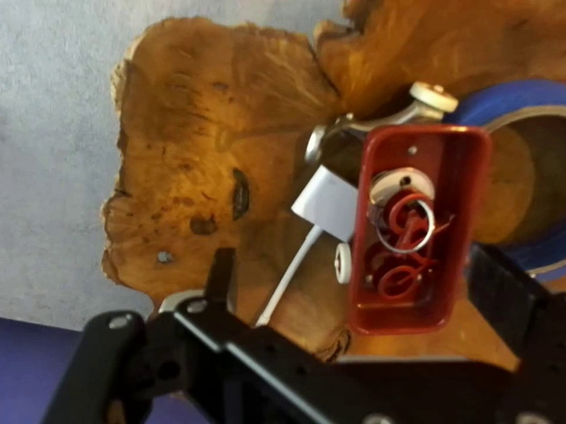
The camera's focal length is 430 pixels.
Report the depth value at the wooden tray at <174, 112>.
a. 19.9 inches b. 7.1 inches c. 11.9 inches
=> b
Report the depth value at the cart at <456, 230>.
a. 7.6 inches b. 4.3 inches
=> a
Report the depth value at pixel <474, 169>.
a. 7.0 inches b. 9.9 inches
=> a
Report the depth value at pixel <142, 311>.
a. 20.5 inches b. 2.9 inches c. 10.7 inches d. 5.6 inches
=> c
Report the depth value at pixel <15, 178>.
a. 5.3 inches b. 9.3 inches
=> b
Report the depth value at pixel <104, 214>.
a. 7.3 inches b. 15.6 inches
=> a
